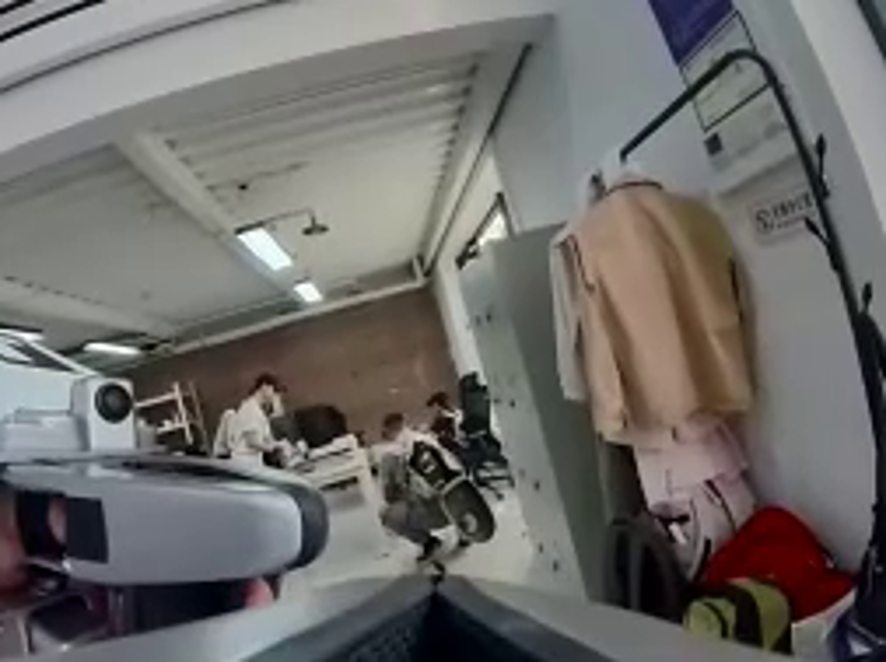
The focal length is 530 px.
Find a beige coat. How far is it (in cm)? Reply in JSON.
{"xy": [649, 274], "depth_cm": 147.5}
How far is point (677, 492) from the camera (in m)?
1.527
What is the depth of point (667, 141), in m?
1.586
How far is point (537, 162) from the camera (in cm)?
288.7
